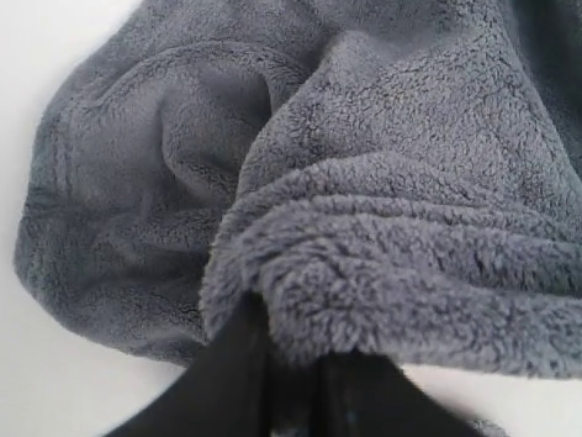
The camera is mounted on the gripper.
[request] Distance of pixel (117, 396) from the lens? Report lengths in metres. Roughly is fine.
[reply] approximately 0.31 m
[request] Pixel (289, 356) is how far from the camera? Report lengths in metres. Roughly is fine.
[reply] approximately 0.10 m
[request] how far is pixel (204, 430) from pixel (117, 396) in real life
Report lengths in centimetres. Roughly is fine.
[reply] approximately 26 cm
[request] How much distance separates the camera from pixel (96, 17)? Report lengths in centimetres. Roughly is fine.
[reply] approximately 33 cm
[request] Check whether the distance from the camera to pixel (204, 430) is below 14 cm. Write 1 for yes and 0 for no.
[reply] 1
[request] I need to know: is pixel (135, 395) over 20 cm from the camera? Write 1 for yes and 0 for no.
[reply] 1
